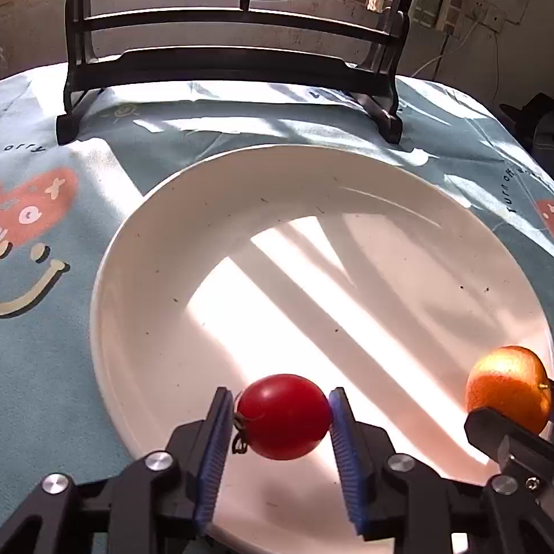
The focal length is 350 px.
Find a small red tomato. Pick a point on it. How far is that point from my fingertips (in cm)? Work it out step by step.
Where the fingertips would meet: pixel (278, 397), depth ≈ 13.1 cm
Small red tomato: pixel (283, 417), depth ≈ 12.1 cm
Ahead = object depth - fingertip depth = 12.1 - 13.1 = -1.0 cm
Right of the fingertips ≈ 0.2 cm
Down from the fingertips ≈ 0.5 cm
Straight-line distance = sqrt(ahead^2 + right^2 + down^2) = sqrt((-1.0)^2 + 0.2^2 + 0.5^2) = 1.1 cm
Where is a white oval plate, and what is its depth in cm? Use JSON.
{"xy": [324, 265], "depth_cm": 20.9}
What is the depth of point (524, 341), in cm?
18.4
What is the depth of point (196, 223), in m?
0.20
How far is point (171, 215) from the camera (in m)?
0.19
